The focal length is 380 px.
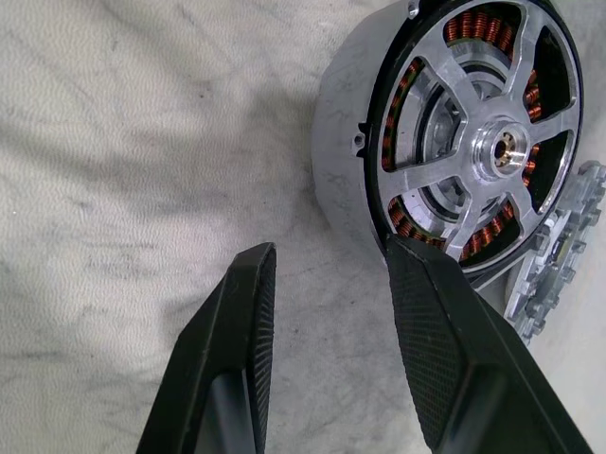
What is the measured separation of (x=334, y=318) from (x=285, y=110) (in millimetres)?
80

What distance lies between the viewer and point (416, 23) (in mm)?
98

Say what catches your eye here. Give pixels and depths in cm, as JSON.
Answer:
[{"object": "grey wall", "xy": [341, 180], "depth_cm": 10.6}, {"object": "shiny spoked rotor", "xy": [494, 142], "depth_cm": 11.5}]

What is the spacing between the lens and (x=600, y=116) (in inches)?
8.14

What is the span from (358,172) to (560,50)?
9.0 centimetres

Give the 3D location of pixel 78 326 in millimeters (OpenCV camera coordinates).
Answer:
(-61, 28, 102)

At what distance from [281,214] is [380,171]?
0.126ft

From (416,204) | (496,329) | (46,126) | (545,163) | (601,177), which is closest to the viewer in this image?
(496,329)

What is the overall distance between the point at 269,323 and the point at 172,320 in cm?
4.6

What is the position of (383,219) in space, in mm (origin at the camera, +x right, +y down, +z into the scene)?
(24, -2, 107)

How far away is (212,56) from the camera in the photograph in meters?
0.105

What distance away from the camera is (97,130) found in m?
0.095

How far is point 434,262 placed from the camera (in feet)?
0.247

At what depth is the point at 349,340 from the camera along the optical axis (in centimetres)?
15.1

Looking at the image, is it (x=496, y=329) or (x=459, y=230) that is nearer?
(x=496, y=329)

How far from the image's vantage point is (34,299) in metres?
0.096

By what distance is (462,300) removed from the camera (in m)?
0.067

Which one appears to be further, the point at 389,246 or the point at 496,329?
the point at 389,246
